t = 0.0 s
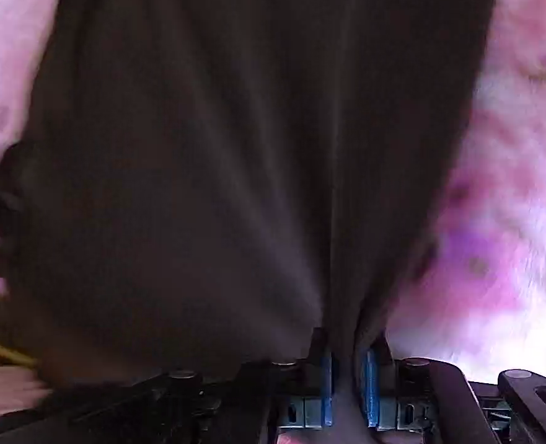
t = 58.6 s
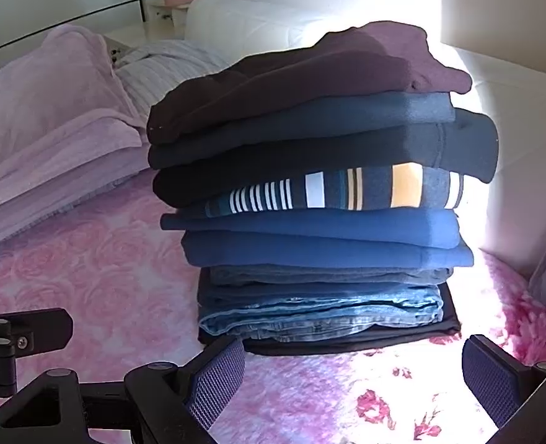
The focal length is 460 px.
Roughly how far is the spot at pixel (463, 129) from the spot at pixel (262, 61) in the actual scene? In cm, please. That's roughly 28.2 cm.
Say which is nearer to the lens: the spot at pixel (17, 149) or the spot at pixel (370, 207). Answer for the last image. Closer: the spot at pixel (370, 207)
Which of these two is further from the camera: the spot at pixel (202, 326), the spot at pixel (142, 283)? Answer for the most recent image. I think the spot at pixel (142, 283).
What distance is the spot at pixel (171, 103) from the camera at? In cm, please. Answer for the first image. 27.7 cm or so.
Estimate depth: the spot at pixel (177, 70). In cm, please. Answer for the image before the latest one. 28.0 cm from the camera.
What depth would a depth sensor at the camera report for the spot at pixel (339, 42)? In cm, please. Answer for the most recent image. Roughly 55.2 cm.
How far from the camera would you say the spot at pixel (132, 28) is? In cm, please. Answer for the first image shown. The depth is 32.5 cm.
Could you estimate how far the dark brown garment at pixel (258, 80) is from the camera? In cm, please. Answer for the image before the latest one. Close to 24.3 cm.
